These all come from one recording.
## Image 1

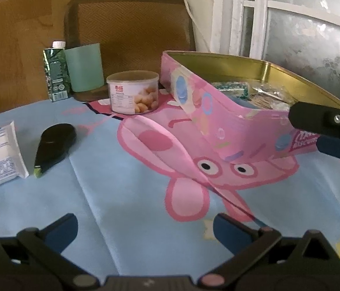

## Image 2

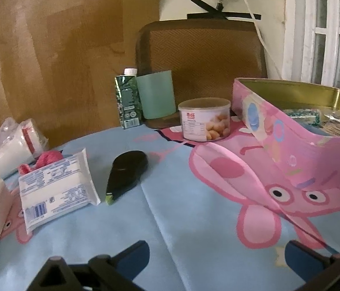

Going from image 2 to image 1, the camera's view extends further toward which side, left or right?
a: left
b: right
b
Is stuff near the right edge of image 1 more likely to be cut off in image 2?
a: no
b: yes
b
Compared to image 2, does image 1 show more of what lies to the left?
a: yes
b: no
b
